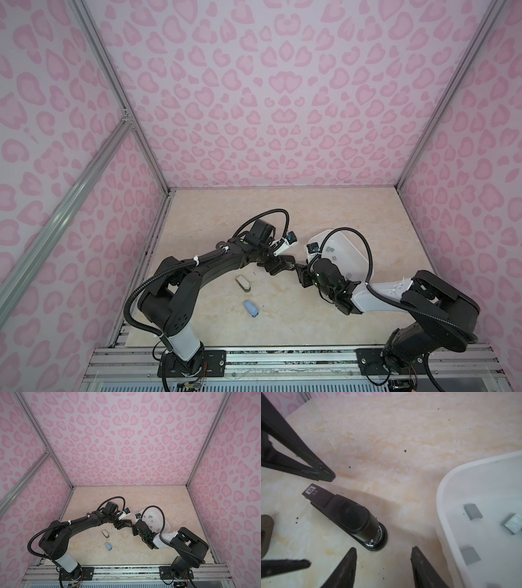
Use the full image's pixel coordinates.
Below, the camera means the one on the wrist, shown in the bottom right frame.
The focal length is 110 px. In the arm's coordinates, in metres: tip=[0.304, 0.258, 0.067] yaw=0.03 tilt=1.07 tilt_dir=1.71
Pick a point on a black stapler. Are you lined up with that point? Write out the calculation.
Black stapler: at (349, 517)
Going straight down, the gripper lands at: (391, 558)
Error right in the image ≈ -0.031 m
Error up in the image ≈ 0.030 m
Image right, in the arm's axes = (cos(yaw), sin(yaw)) = (cos(0.03), sin(0.03)) = (1.000, 0.030)
Image up, in the arm's axes = (-sin(yaw), cos(yaw)) = (-0.030, 1.000)
Move = error right × image right + error up × image up = -0.031 × (1.000, 0.030) + 0.030 × (-0.030, 1.000) = (-0.032, 0.029) m
New position = tip + move = (0.304, 0.258) + (-0.032, 0.029) = (0.272, 0.287) m
Distance to move = √((-0.032)² + 0.029²) = 0.043 m
Lined up (within 0.02 m)? 0.043 ≥ 0.02, so no
